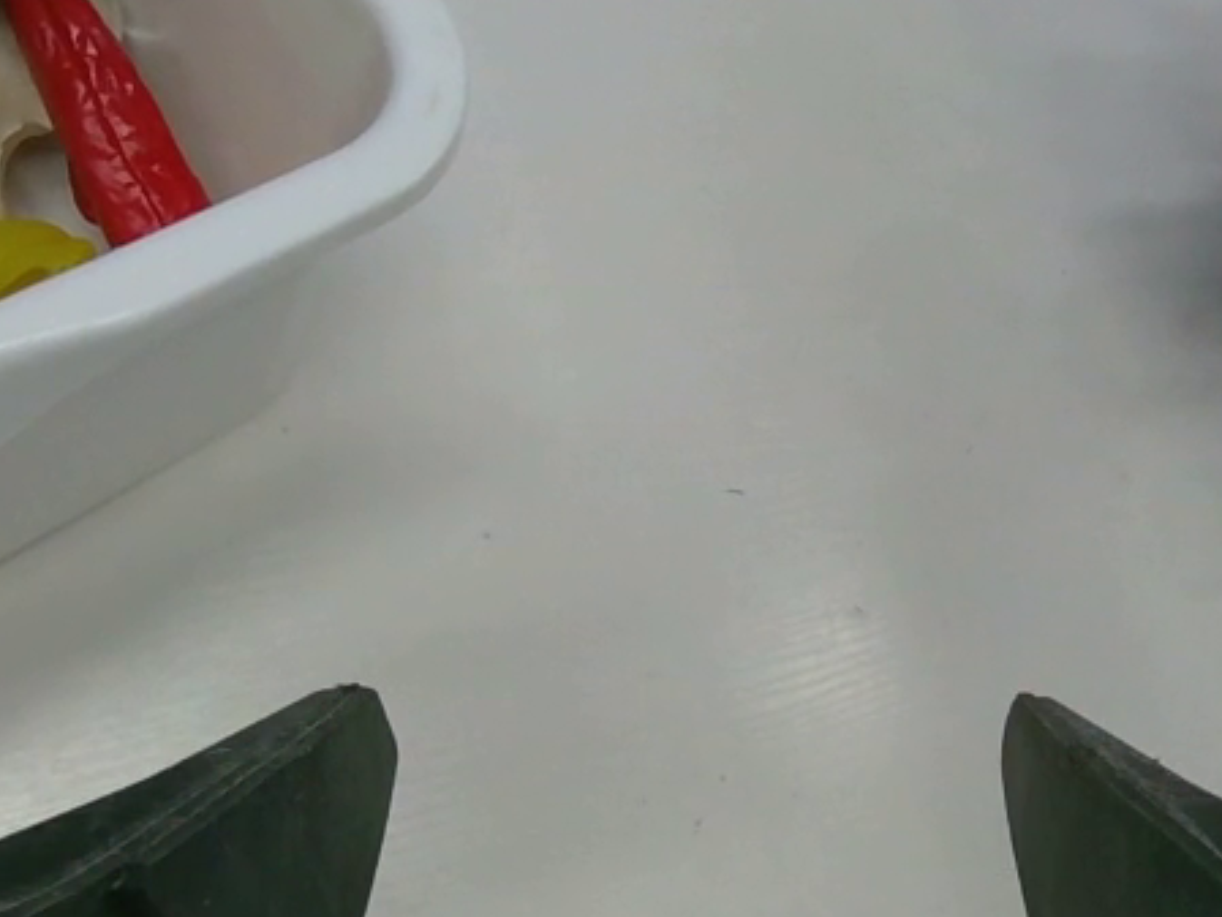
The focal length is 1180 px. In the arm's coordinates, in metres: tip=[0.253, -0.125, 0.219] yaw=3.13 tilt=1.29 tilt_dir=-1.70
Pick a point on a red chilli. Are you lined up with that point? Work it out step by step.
Red chilli: pixel (140, 189)
Where the gripper would land if lowered straight down: (421, 898)
Error right in the image: about -0.103 m
Error up in the image: about 0.178 m
Image right, in the arm's axes = (cos(yaw), sin(yaw)) = (cos(3.13), sin(3.13)) = (-1.000, 0.012)
Image up, in the arm's axes = (-sin(yaw), cos(yaw)) = (-0.012, -1.000)
Move = error right * image right + error up * image up = -0.103 * (-1.000, 0.012) + 0.178 * (-0.012, -1.000) = (0.101, -0.179) m
Target = tip + move = (0.253, -0.125) + (0.101, -0.179) = (0.354, -0.304) m
Distance to move = sqrt(0.101^2 + (-0.179)^2) = 0.206 m
Lined up (within 0.02 m)? 0.206 >= 0.02, so no
